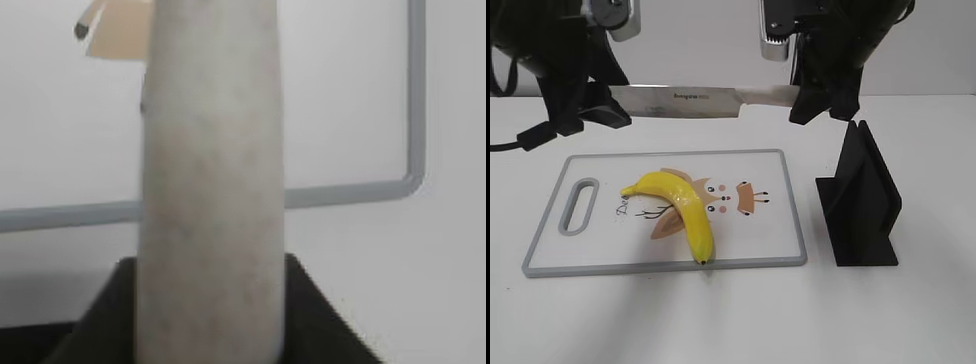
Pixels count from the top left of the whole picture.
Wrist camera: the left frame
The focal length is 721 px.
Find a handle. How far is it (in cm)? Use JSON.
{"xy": [211, 132], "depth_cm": 8.7}
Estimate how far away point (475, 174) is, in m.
0.314
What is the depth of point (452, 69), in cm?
30.6
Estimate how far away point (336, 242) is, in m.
0.306
